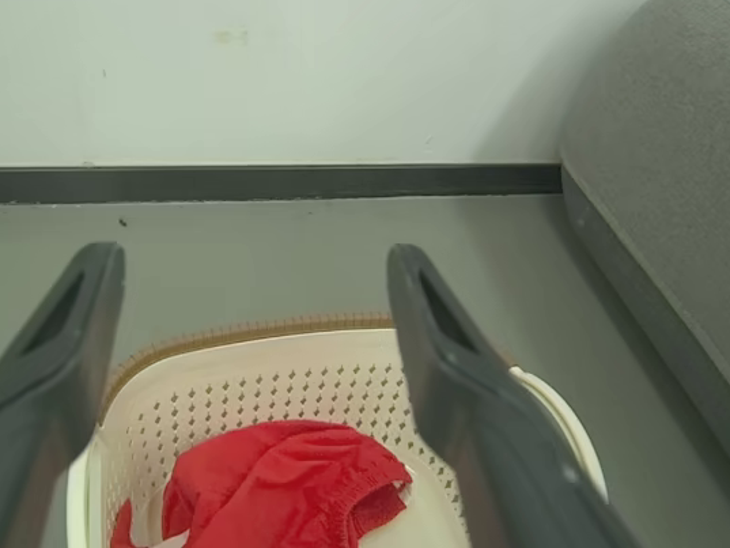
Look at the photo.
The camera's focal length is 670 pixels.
> checking depth order, the spot at pixel 267,30 or the spot at pixel 329,216 nearer the camera?
The spot at pixel 267,30
> Out of the spot at pixel 339,370 and the spot at pixel 525,310, which one is the farther away?
The spot at pixel 525,310
> The spot at pixel 154,400: more than 110 cm from the lens or not? Answer yes or no.
No
> Estimate depth: the spot at pixel 708,215.
Approximately 59.6 cm
> distance from the spot at pixel 154,400 to the spot at pixel 339,370?
Approximately 14.5 cm
> Distance of the spot at pixel 118,53 from the lens?
Approximately 60.9 cm
